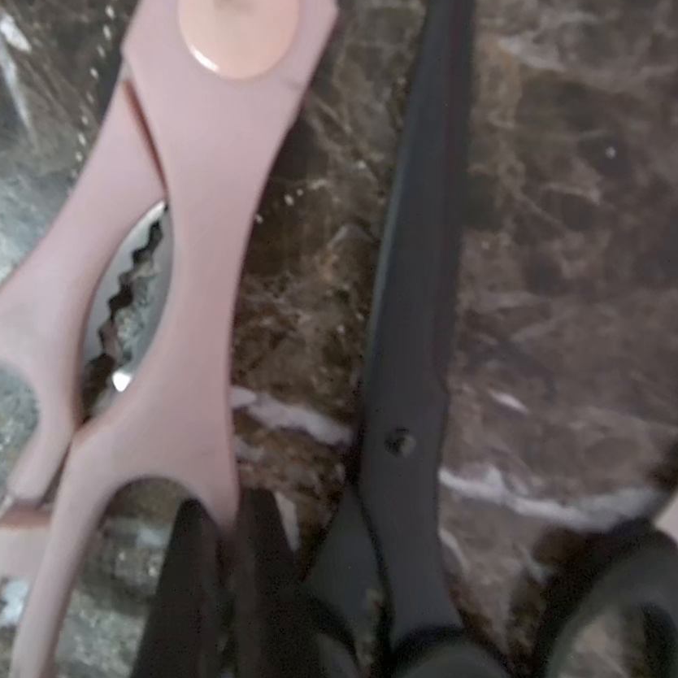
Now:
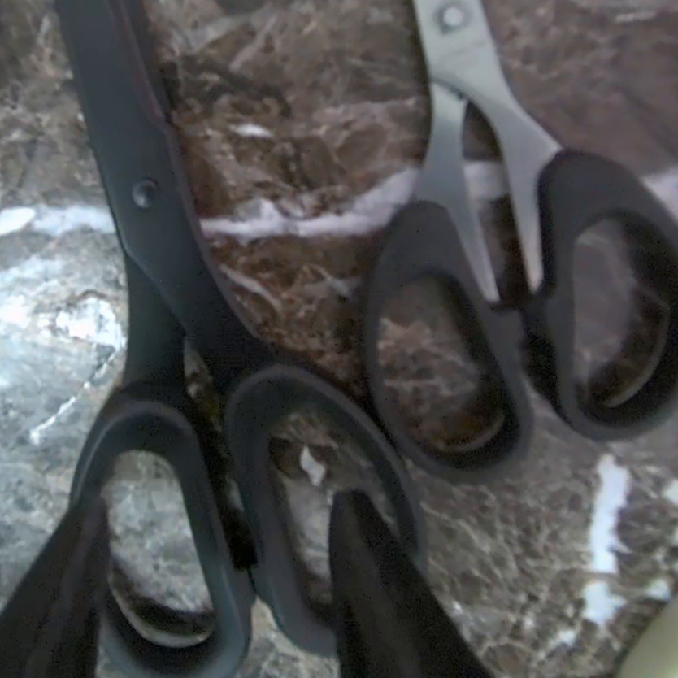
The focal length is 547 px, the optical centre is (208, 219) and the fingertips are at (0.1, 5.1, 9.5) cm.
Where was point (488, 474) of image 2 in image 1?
out of view
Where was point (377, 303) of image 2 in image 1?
[585, 614]
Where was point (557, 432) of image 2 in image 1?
out of view
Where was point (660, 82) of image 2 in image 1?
out of view
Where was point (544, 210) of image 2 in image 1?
out of view
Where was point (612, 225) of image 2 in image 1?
out of view
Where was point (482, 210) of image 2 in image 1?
out of view
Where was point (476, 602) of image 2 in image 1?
out of view
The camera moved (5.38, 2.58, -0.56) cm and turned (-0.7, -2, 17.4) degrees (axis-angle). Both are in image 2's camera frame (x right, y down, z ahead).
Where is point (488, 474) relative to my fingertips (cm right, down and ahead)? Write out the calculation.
Same point in image 1: out of view, so can't triangulate
Depth ≈ 10.9 cm
Right of the camera ≈ 5.6 cm
Down from the camera ≈ 4.7 cm
Offset = (right, down, depth) − fingertips = (5.6, 4.7, 10.9) − (0.1, 5.1, 9.5) = (5.5, -0.4, 1.4) cm
Between the fingers? no
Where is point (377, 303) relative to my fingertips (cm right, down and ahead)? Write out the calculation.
Same point in image 1: (585, 614)
Lens distortion: small
Without the rotation = (585, 614) rotated by (0.7, 2, -17.4) degrees = (714, 479)
Shift in x = 714 − 377 = 337 px
Pixels from centre = 714 − 208 = 506 px
Depth = (focal length × move right − pixels from centre × move ahead) ÷ shift = (547 × 5.38 − 506 × (-0.56)) ÷ 337 = (2942.86 − (-283.36)) ÷ 337 = 3226.22 ÷ 337 = 9.6 cm
Right of the camera = (x − centre x) × depth ÷ focal length = (377 − 208) × 9.6 ÷ 547 = 3.0 cm
Down from the camera = (y − centre y) × depth ÷ focal length = (303 − 219) × 9.6 ÷ 547 = 1.5 cm
Offset = (right, down, depth) − fingertips = (3.0, 1.5, 9.6) − (0.1, 5.1, 9.5) = (2.9, -3.6, 0.1) cm
Between the fingers? no
